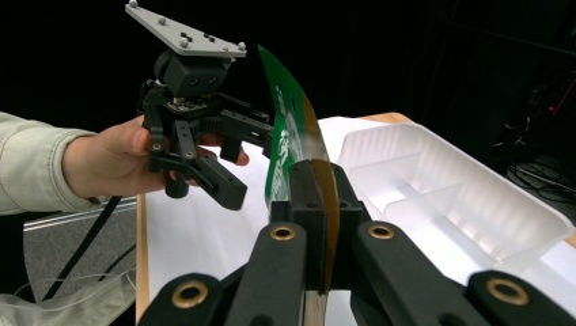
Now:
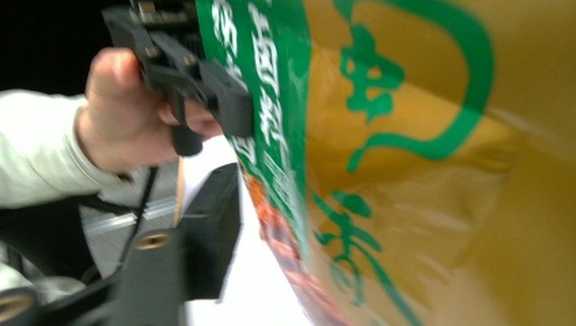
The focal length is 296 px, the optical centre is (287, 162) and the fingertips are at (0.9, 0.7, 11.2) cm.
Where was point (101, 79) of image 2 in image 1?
[114, 140]
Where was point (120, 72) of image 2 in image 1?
[135, 144]
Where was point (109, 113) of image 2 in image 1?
[109, 160]
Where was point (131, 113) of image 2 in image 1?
[129, 164]
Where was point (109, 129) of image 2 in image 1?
[102, 169]
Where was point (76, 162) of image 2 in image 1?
[56, 188]
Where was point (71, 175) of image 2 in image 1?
[46, 199]
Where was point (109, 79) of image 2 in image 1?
[123, 143]
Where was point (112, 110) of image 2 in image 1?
[113, 159]
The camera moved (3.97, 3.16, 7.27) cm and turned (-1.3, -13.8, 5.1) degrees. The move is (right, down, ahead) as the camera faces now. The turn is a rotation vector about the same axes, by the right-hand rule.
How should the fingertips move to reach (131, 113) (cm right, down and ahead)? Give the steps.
Match in image 1: (129, 164)
Lens distortion: small
With the camera's turn undone = (129, 164) rotated by (1.3, 13.8, -5.1) degrees = (212, 167)
Shift in x = 212 - 131 = 81 px
Pixels from centre = 212 - 287 = -75 px
Depth = (focal length * move right - pixels from centre * move ahead) / shift = (296 * 3.97 - (-75) * 7.27) / 81 = (1175.12 - (-545.25)) / 81 = 1720.37 / 81 = 21.2 cm
Right of the camera ≈ -11.3 cm
Down from the camera ≈ -3.6 cm
From the fingertips = (right, down, depth) - fingertips = (-11.3, -3.6, 21.2) - (0.9, 0.7, 11.2) = (-12.2, -4.3, 10.0) cm
If I closed now, would that point be between the fingertips? no
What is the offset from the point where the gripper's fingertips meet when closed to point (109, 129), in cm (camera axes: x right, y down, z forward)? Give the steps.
Match in image 1: (102, 169)
Lens distortion: small
With the camera's turn undone = (102, 169) rotated by (1.3, 13.8, -5.1) degrees = (191, 174)
Shift in x = 191 - 109 = 82 px
Pixels from centre = 191 - 287 = -96 px
Depth = (focal length * move right - pixels from centre * move ahead) / shift = (296 * 3.97 - (-96) * 7.27) / 82 = (1175.12 - (-697.92)) / 82 = 1873.04 / 82 = 22.8 cm
Right of the camera = (x - centre x) * depth / focal length = (109 - 287) * 22.8 / 296 = -13.7 cm
Down from the camera = (y - centre y) * depth / focal length = (129 - 162) * 22.8 / 296 = -2.5 cm
From the fingertips = (right, down, depth) - fingertips = (-13.7, -2.5, 22.8) - (0.9, 0.7, 11.2) = (-14.6, -3.2, 11.6) cm
If I closed now, would that point be between the fingertips? no
